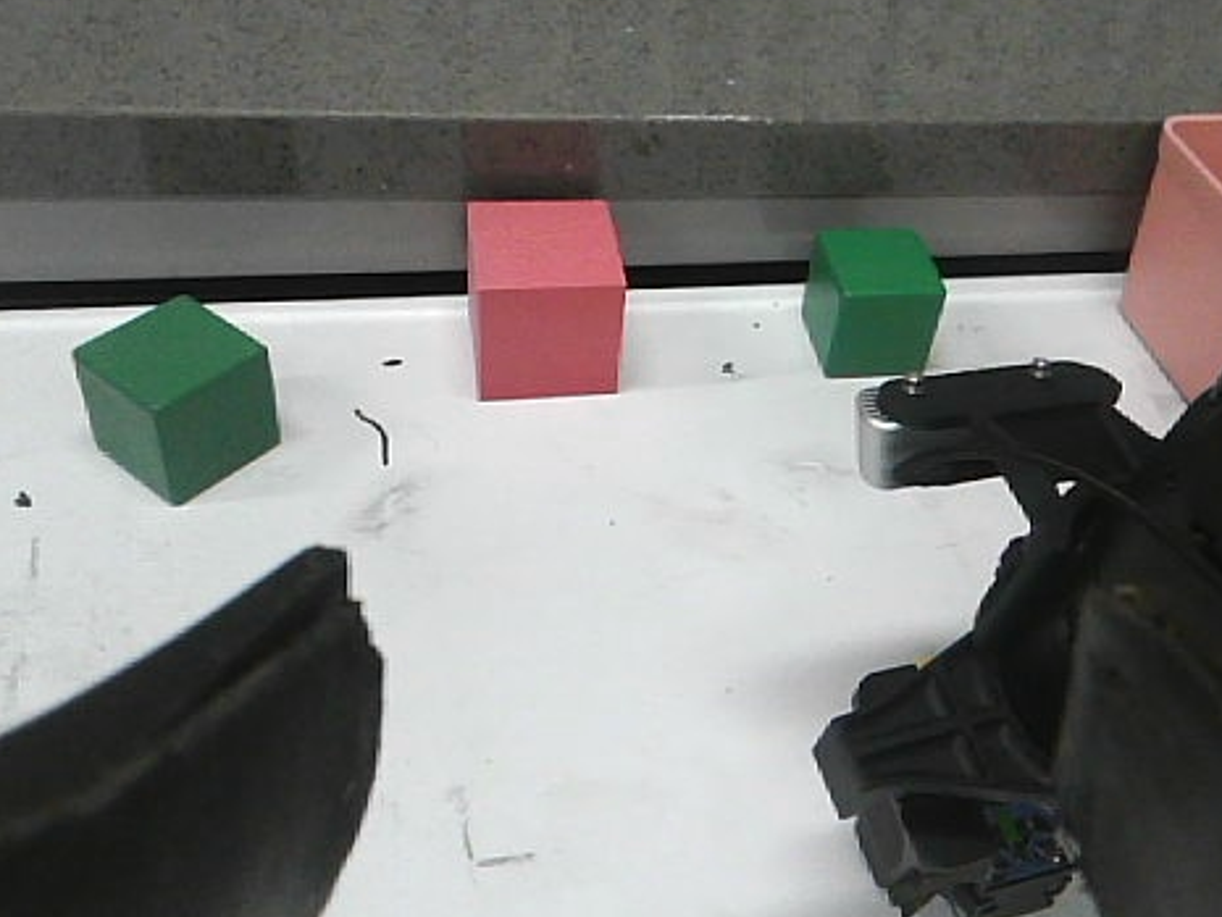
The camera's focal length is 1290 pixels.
For my lab report, what is the width of the green cube at 177,382? -> about 7.2cm
What's the pink cube at 545,264's width? -> about 6.0cm
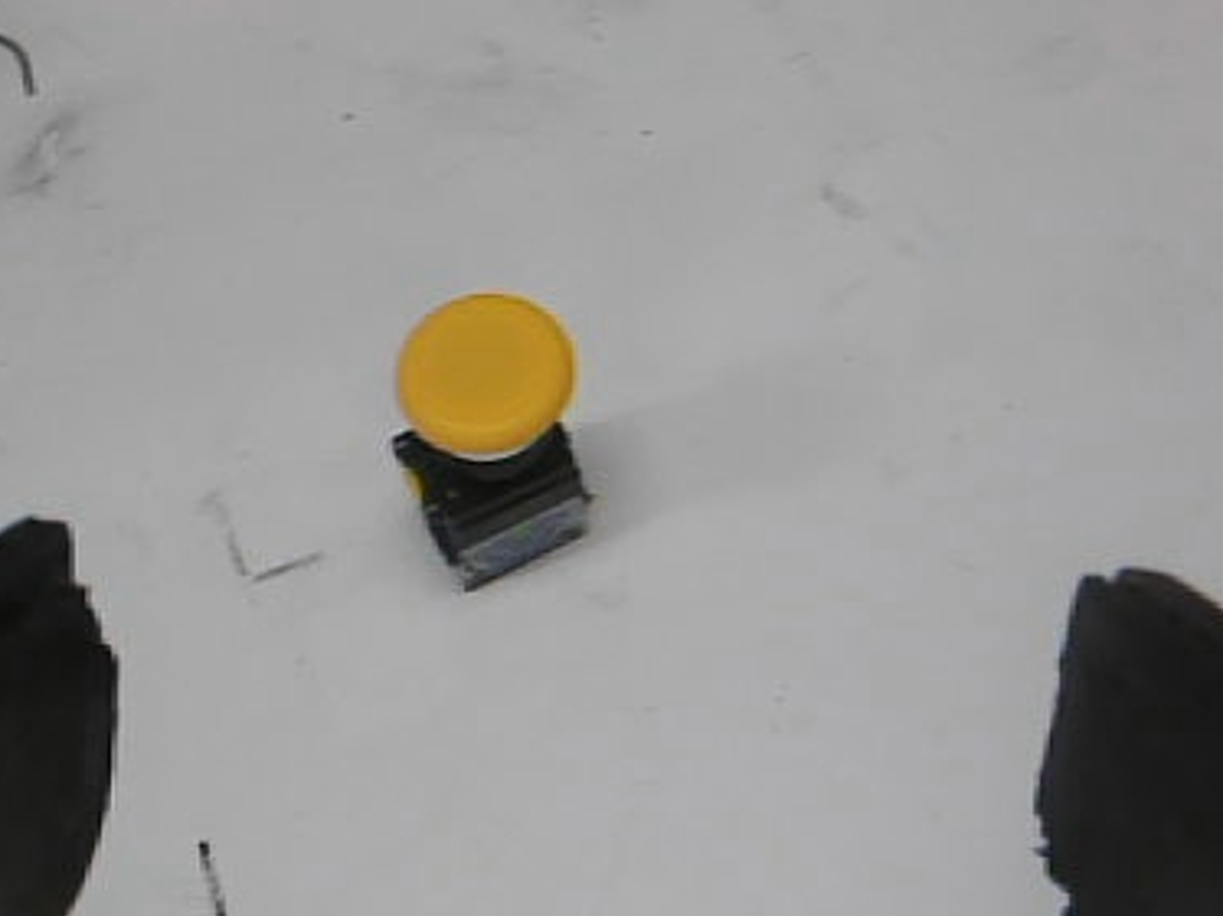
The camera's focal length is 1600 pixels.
For my lab report, what is the width of the yellow-capped button at 488,368? -> about 3.7cm
